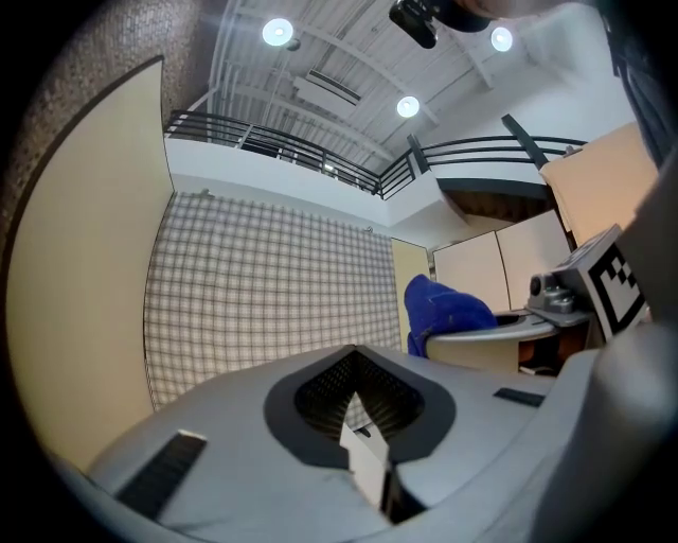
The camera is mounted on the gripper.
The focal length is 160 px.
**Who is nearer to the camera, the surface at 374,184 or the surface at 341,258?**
Between the surface at 341,258 and the surface at 374,184, the nearer to the camera turns out to be the surface at 341,258.

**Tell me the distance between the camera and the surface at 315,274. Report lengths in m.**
Seen from the camera, the surface at 315,274 lies at a depth of 1.05 m.

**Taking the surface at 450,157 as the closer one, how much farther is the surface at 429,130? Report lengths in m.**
Along the optical axis, the surface at 429,130 lies beyond the surface at 450,157 by 0.74 m.

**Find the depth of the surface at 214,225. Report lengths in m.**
Relative to the camera, the surface at 214,225 sits at a depth of 0.78 m.

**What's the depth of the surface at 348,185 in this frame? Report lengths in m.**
From where the picture was taken, the surface at 348,185 is about 2.24 m away.

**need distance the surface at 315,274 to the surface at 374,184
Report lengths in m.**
Between the surface at 315,274 and the surface at 374,184, the distance is 2.54 m.

